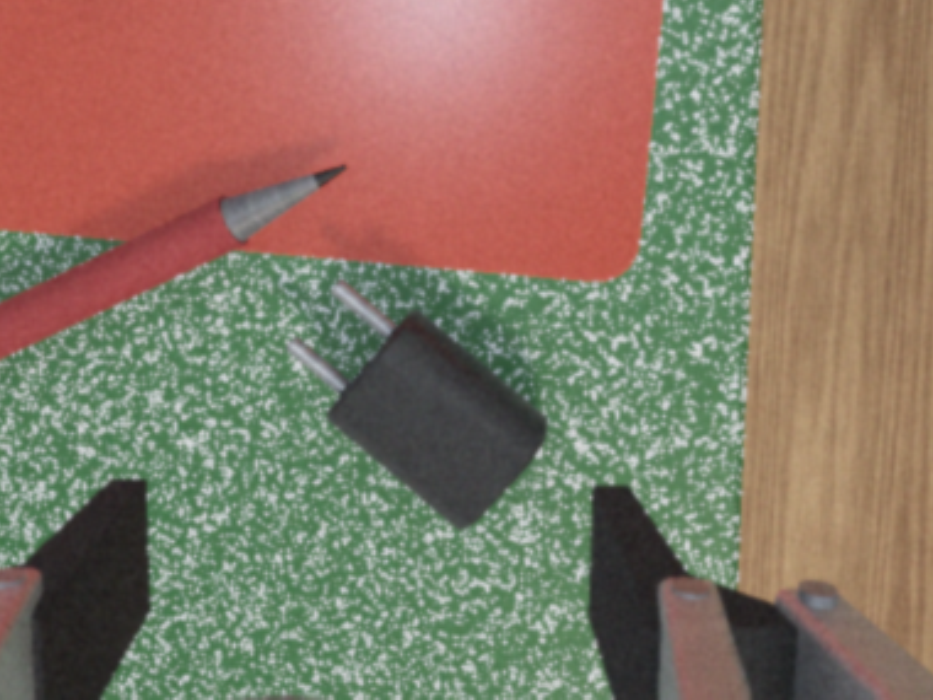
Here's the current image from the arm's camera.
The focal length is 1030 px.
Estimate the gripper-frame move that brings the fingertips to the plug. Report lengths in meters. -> 0.010 meters right, 0.000 meters up and 0.074 meters forward in the hand's frame.
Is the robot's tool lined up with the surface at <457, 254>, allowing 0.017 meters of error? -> no
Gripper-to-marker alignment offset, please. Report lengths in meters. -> 0.075 meters left and 0.026 meters up should do it.
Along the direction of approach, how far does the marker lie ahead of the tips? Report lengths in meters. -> The marker: 0.099 meters.
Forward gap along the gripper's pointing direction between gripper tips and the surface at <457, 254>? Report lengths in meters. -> Looks like 0.098 meters.
